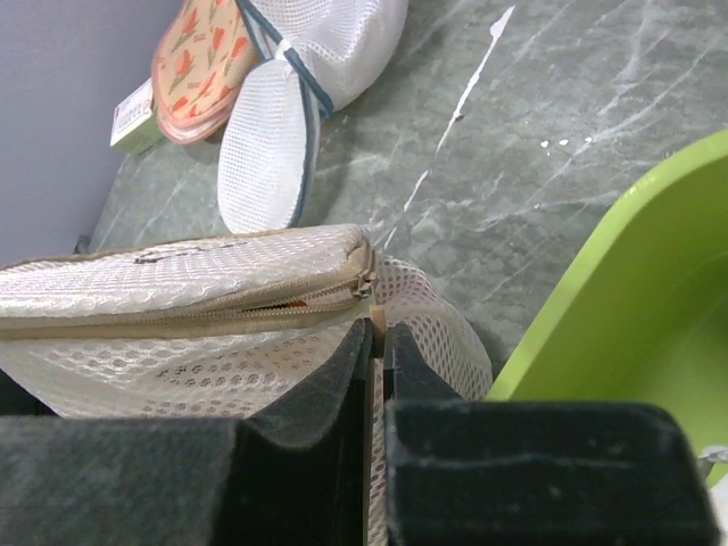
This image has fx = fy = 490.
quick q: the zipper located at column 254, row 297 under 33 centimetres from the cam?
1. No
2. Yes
2
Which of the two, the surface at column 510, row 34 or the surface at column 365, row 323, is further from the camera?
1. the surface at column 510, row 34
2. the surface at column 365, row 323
1
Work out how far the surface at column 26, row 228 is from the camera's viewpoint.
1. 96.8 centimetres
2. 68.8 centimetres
2
